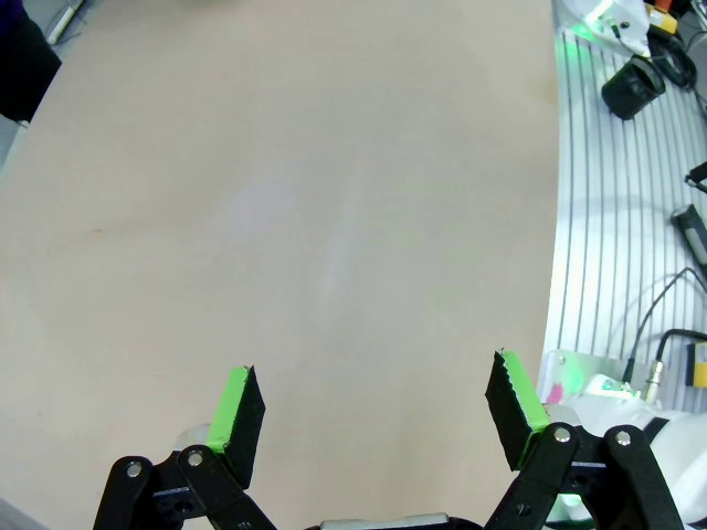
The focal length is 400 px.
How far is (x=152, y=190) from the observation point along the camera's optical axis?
1.116 feet

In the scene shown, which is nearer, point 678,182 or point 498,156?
point 498,156

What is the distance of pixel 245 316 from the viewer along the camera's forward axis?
0.326 m

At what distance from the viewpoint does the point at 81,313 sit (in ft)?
1.030

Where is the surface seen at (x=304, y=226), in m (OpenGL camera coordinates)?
(-0.042, 0.038, -0.343)

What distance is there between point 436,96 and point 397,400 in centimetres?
29.6

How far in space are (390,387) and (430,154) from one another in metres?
0.216

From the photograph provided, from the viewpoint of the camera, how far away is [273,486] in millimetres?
300

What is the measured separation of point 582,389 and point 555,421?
0.460 m

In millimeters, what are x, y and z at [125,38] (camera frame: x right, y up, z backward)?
(-277, 283, -372)

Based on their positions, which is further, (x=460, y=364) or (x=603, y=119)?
(x=603, y=119)

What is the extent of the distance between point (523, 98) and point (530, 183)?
0.105 m

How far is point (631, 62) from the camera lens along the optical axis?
0.505 metres

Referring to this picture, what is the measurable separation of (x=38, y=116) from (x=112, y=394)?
1.113 feet

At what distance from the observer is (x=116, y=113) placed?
13.89 inches

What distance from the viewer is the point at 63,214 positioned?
329mm

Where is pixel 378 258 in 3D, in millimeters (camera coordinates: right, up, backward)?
(21, 10, -343)

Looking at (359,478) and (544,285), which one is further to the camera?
(544,285)

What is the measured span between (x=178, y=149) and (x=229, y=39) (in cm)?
14.5

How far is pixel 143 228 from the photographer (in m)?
0.333

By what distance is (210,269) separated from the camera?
0.331 metres

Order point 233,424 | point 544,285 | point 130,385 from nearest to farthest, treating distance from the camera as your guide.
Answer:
point 233,424
point 130,385
point 544,285

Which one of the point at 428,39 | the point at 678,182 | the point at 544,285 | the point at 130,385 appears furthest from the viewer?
the point at 678,182
